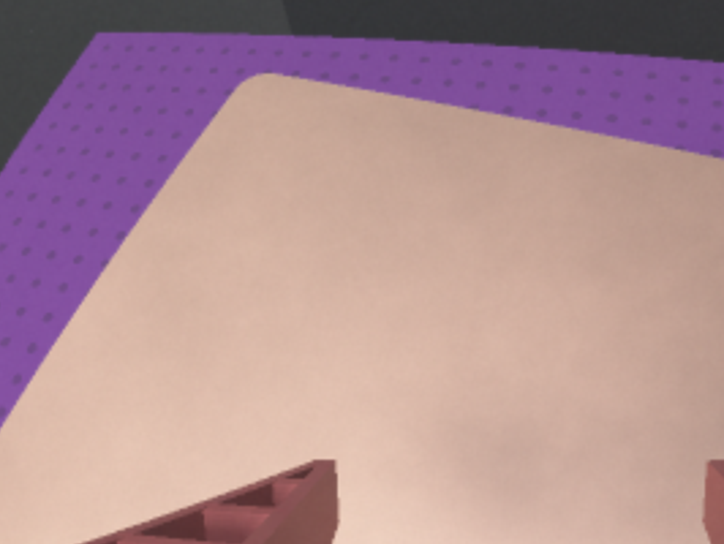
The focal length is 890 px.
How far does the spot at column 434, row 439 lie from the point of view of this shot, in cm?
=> Approx. 27.9 cm.
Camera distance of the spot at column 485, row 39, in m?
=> Approx. 0.669 m.
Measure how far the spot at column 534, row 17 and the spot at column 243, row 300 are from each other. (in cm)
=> Approx. 40.6 cm.
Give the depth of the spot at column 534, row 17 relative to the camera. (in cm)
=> Approx. 63.7 cm.
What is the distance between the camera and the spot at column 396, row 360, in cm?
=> Approx. 30.0 cm.
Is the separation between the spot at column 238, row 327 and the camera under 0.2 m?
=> No.
